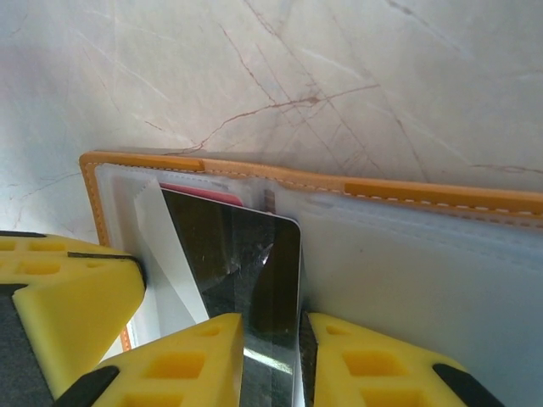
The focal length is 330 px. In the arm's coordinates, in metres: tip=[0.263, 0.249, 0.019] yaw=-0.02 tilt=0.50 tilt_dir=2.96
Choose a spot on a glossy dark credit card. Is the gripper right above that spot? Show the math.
Glossy dark credit card: pixel (246, 253)
Spot straight below the gripper: (272, 330)
Offset right in the picture ≈ -0.008 m
Offset up in the picture ≈ 0.022 m
Picture right, in the arm's axes = (cos(yaw), sin(yaw)) = (cos(-0.02), sin(-0.02)) = (1.000, -0.020)
Picture up, in the arm's axes = (-sin(yaw), cos(yaw)) = (0.020, 1.000)
Move = offset right × picture right + offset up × picture up = -0.008 × (1.000, -0.020) + 0.022 × (0.020, 1.000) = (-0.008, 0.022) m
Target = tip + move = (0.263, 0.249) + (-0.008, 0.022) = (0.255, 0.271) m
Distance to move = √((-0.008)² + 0.022²) = 0.023 m
Lined up (within 0.02 m)? 0.023 ≥ 0.02, so no
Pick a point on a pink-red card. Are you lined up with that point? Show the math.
Pink-red card: pixel (209, 193)
Spot straight below the gripper: (272, 330)
Offset right in the picture ≈ -0.021 m
Offset up in the picture ≈ 0.037 m
Picture right, in the arm's axes = (cos(yaw), sin(yaw)) = (cos(-0.02), sin(-0.02)) = (1.000, -0.020)
Picture up, in the arm's axes = (-sin(yaw), cos(yaw)) = (0.020, 1.000)
Move = offset right × picture right + offset up × picture up = -0.021 × (1.000, -0.020) + 0.037 × (0.020, 1.000) = (-0.020, 0.037) m
Target = tip + move = (0.263, 0.249) + (-0.020, 0.037) = (0.243, 0.286) m
Distance to move = √((-0.020)² + 0.037²) = 0.042 m
Lined up (within 0.02 m)? 0.042 ≥ 0.02, so no
